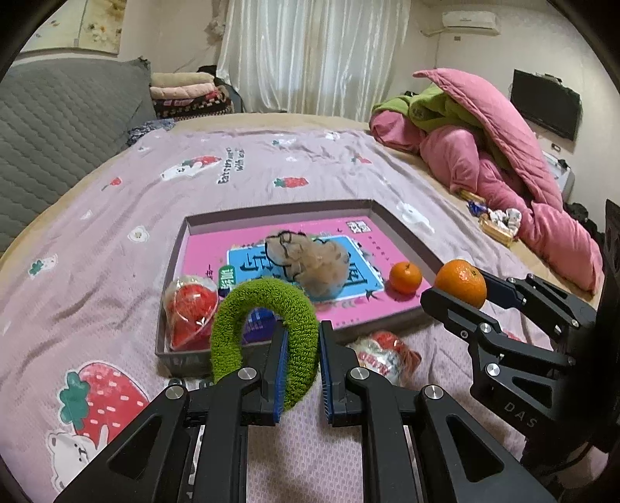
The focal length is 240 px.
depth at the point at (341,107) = 95.0 in
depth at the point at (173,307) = 6.5 in
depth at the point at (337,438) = 5.7 in
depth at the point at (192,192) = 16.3 in
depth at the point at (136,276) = 9.7 in
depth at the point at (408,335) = 8.5 in
